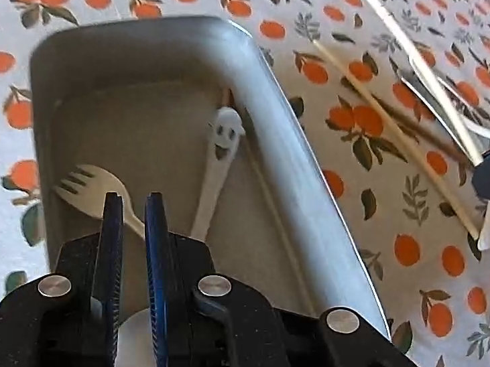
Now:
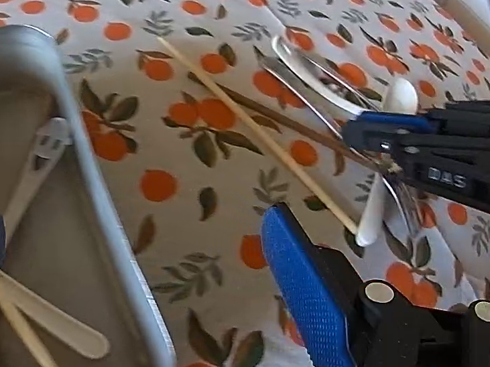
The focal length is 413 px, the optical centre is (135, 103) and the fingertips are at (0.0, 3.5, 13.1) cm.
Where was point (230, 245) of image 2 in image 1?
[388, 243]
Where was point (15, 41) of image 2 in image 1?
[200, 32]
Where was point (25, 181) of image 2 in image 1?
[211, 170]
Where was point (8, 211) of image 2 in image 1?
[201, 200]
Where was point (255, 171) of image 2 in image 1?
[402, 177]
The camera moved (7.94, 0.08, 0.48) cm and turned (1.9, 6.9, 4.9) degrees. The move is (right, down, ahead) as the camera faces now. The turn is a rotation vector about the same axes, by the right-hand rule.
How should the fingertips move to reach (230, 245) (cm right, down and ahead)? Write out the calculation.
Same point in image 1: (388, 243)
Lens distortion: too large to triangulate
Depth ≈ 21.1 cm
Right of the camera ≈ 5.2 cm
Down from the camera ≈ 7.7 cm
From the fingertips = (right, down, depth) − fingertips = (5.2, 7.7, 21.1) − (0.0, 3.5, 13.1) = (5.2, 4.2, 8.0) cm
Would closing now pinch that exact spot? no
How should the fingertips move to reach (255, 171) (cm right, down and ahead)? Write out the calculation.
Same point in image 1: (402, 177)
Lens distortion: too large to triangulate
Depth ≈ 24.4 cm
Right of the camera ≈ 7.4 cm
Down from the camera ≈ 4.2 cm
From the fingertips = (right, down, depth) − fingertips = (7.4, 4.2, 24.4) − (0.0, 3.5, 13.1) = (7.4, 0.7, 11.3) cm
Would closing now pinch that exact spot? no
